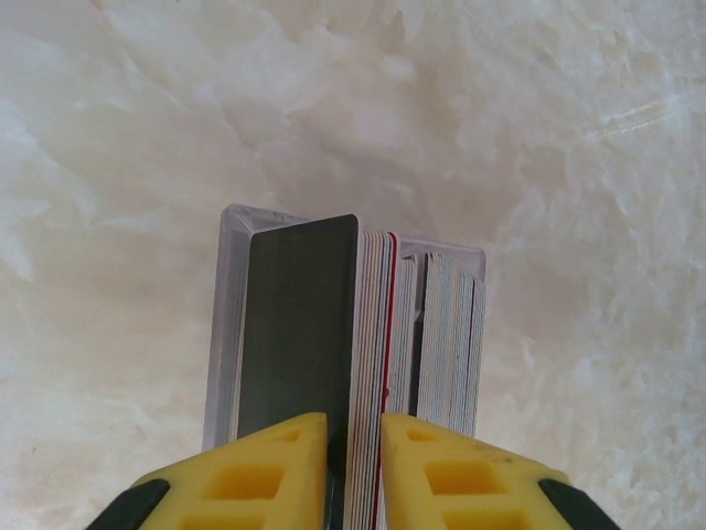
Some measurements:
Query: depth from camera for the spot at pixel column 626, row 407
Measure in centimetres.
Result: 27.7 cm
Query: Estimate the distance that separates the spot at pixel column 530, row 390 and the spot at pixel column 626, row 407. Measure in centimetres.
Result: 9.1 cm
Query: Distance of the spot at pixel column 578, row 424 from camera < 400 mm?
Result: yes
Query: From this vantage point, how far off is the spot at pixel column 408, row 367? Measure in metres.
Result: 0.118 m
